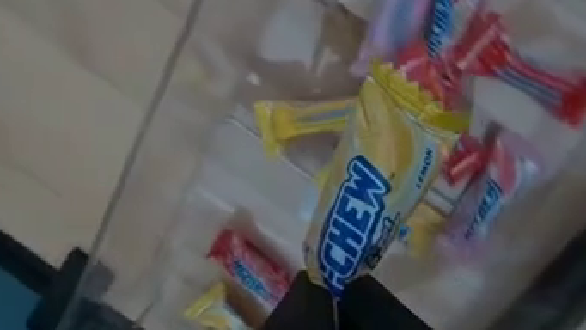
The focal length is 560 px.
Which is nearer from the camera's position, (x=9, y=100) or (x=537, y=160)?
(x=537, y=160)

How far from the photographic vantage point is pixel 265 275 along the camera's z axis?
0.887 feet

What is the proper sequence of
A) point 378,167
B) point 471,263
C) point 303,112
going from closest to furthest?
point 378,167 < point 303,112 < point 471,263

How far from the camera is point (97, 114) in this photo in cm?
27.1

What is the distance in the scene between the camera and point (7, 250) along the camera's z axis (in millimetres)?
294

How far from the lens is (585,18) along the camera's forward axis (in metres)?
0.237

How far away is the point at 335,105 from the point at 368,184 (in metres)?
0.156

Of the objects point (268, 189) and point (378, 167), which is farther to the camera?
point (268, 189)

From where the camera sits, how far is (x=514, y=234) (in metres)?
0.261

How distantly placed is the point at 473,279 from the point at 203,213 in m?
0.134

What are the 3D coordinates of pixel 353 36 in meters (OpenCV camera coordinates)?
(0.026, -0.056, 0.249)

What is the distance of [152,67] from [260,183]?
7.5cm

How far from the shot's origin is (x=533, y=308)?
0.261 metres

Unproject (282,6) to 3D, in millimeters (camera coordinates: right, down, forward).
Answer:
(-5, -70, 250)

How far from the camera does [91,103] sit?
0.887 feet

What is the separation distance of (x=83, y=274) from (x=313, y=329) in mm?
244

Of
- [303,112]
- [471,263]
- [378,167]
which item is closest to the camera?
[378,167]

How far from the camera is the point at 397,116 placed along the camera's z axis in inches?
3.86

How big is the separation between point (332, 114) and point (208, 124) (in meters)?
0.060

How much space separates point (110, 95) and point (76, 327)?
5.04 inches

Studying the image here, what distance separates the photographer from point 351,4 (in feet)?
0.809

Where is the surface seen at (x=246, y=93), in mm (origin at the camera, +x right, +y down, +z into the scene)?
(-22, -33, 261)
